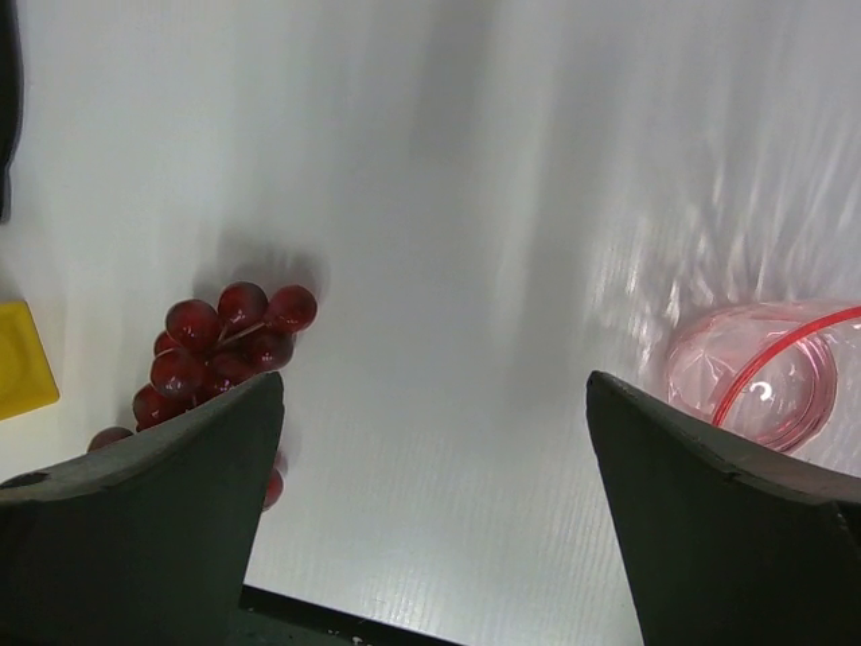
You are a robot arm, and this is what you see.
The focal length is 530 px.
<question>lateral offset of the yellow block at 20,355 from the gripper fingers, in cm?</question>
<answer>left by 20.3 centimeters</answer>
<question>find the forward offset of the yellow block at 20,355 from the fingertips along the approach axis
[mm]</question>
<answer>approximately 69 millimeters</answer>
